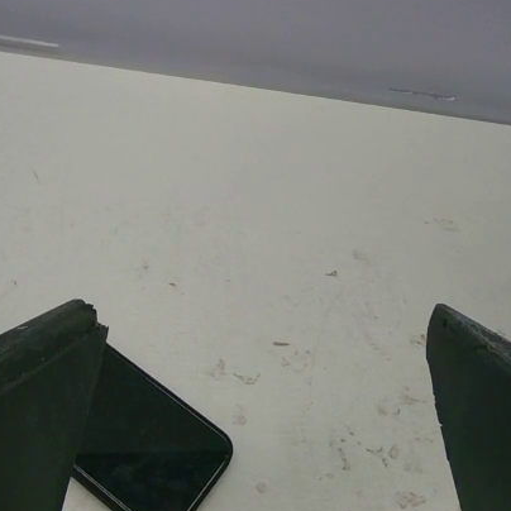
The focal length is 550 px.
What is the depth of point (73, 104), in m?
0.554
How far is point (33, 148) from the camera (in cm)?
49.7
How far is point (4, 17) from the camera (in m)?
0.612
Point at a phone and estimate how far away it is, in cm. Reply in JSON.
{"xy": [156, 452], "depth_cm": 33.4}
